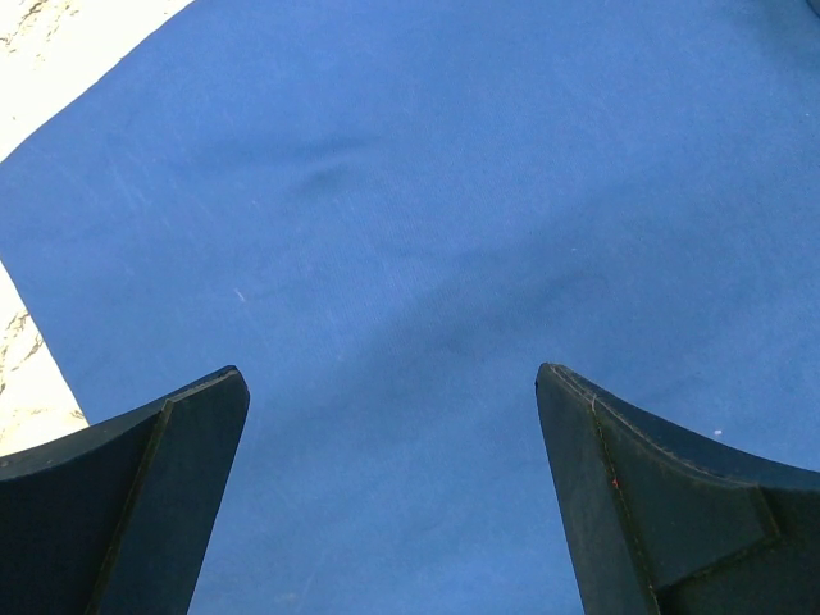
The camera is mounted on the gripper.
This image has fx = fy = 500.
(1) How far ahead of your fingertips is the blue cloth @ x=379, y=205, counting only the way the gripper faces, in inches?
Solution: 5 inches.
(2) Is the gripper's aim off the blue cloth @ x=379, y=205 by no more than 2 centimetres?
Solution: No.
